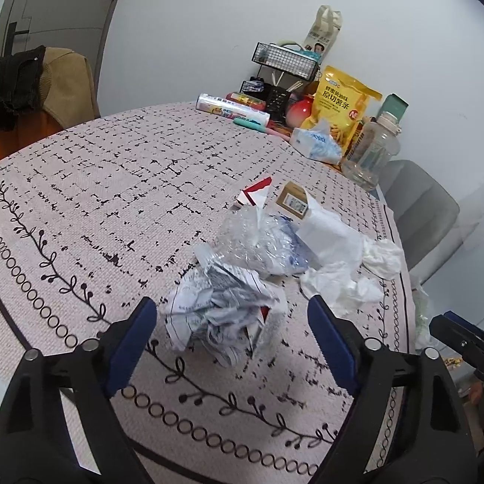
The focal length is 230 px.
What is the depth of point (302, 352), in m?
0.175
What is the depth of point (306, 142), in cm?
51.9
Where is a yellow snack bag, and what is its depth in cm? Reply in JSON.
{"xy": [341, 99], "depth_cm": 58.0}
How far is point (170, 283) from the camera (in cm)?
18.6
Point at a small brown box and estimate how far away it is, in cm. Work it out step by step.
Location: (293, 198)
Endpoints: (288, 211), (302, 188)
Size in pixels = √((302 - 288)² + (211 - 188)²) = 27 px
True size ≈ 3.9 cm
Depth = focal length × true size / size in pixels = 230 × 3.9 / 27 = 33.2 cm
